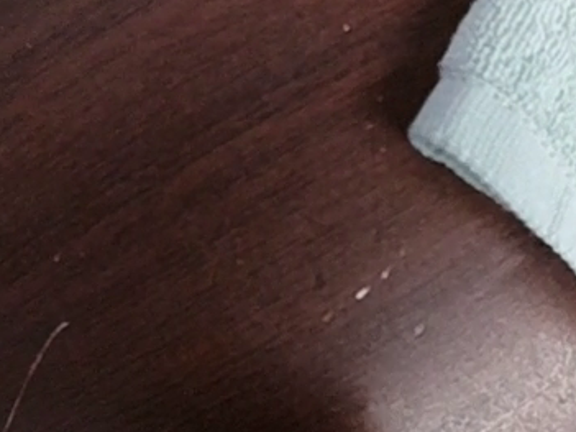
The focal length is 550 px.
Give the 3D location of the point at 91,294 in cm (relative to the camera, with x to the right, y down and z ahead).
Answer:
(-3.7, 1.5, 10.0)

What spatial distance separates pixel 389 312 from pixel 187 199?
0.044 metres

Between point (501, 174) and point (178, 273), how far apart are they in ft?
0.201

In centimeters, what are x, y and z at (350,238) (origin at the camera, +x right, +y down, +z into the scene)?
(1.2, 0.4, 10.4)

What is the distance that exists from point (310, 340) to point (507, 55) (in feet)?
0.214

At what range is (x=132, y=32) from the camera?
0.100 metres

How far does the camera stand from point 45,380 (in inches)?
3.89

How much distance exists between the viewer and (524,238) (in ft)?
0.353

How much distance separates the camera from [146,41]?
0.100m

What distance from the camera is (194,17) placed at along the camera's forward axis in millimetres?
101

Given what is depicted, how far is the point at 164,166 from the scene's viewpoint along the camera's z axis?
101 millimetres

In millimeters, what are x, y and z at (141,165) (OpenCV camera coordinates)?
(-27, -9, 100)

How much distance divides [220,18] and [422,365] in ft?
0.258

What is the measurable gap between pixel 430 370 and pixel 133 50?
0.281 ft

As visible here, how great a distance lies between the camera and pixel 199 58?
0.331 feet

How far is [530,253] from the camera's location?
0.108 metres

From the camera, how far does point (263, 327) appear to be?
0.336 ft

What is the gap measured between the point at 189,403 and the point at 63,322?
2.9 centimetres
